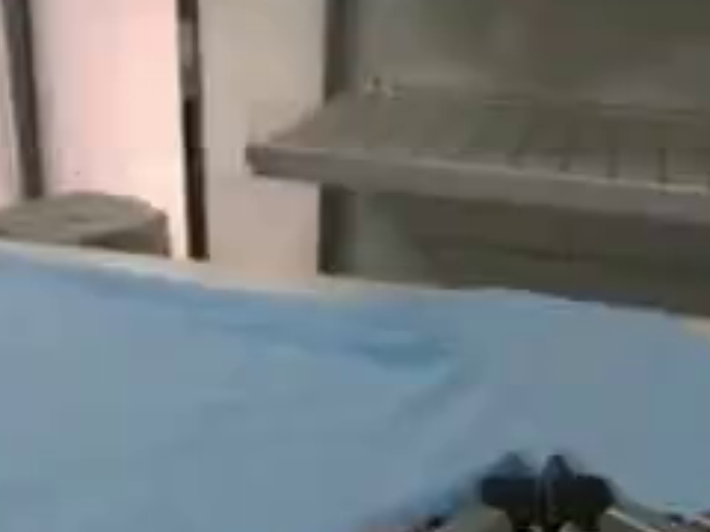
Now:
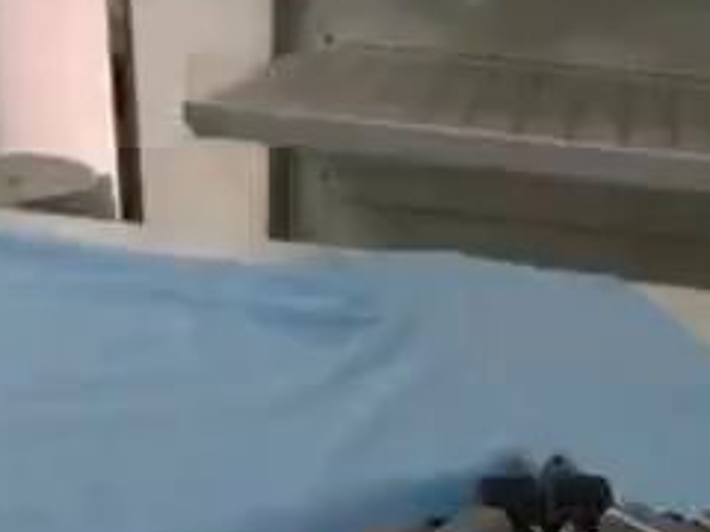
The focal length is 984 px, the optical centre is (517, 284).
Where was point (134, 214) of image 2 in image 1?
[199, 252]
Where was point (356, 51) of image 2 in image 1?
[404, 94]
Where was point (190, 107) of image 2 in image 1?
[252, 150]
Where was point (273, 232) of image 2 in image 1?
[323, 266]
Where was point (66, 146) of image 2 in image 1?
[122, 184]
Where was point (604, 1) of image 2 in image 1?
[642, 44]
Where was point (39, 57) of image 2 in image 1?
[100, 101]
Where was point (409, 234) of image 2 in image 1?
[454, 269]
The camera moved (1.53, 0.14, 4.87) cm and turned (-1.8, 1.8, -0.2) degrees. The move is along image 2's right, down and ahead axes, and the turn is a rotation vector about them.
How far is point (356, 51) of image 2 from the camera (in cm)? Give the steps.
In image 1: (404, 94)
Lens distortion: small
Without the rotation = (404, 94) rotated by (1.8, -1.8, 0.2) degrees = (372, 60)
Shift in x = 372 − 356 = 16 px
Pixels from centre = 372 − 517 = -145 px
Depth = (focal length × move right − pixels from centre × move ahead) / shift = (984 × 1.53 − (-145) × 4.87) / 16 = (1505.52 − (-706.15)) / 16 = 2211.67 / 16 = 138.2 cm
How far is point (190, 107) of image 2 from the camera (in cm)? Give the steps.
In image 1: (252, 150)
Lens distortion: small
Without the rotation = (252, 150) rotated by (1.8, -1.8, 0.2) degrees = (218, 116)
Shift in x = 218 − 190 = 28 px
Pixels from centre = 218 − 517 = -299 px
Depth = (focal length × move right − pixels from centre × move ahead) / shift = (984 × 1.53 − (-299) × 4.87) / 28 = (1505.52 − (-1456.13)) / 28 = 2961.65 / 28 = 105.8 cm
